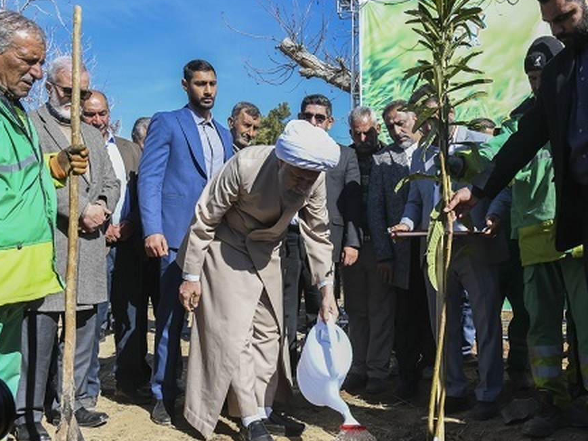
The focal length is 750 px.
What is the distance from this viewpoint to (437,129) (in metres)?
3.44

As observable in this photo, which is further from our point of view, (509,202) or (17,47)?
(509,202)

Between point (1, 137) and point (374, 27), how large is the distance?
247 inches

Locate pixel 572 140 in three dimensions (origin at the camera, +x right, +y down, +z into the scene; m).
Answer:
(1.19, -0.34, 3.18)

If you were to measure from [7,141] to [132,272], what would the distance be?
2553 mm

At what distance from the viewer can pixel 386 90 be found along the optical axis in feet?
28.0

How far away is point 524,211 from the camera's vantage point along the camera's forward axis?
411cm

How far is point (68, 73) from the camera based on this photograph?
4.61 meters

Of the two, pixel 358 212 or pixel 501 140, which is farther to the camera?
pixel 358 212

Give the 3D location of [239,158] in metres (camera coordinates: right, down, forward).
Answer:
(-0.30, -0.34, 4.14)

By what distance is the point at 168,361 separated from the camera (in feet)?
15.5

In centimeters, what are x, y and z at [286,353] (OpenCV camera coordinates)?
(-5, 81, 461)

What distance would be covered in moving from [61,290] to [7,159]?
24.7 inches

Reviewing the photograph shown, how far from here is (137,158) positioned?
6100mm

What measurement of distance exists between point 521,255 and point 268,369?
160 cm

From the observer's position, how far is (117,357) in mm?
5371

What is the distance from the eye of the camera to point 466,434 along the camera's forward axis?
4.19 m

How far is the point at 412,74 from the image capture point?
3.44 metres

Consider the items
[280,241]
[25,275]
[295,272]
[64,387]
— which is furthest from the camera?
[295,272]

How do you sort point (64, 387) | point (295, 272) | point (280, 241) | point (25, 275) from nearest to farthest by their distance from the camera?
point (25, 275) → point (64, 387) → point (280, 241) → point (295, 272)

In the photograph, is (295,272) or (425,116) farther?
(295,272)

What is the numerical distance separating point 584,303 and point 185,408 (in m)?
2.31

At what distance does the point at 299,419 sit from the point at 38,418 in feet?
5.07
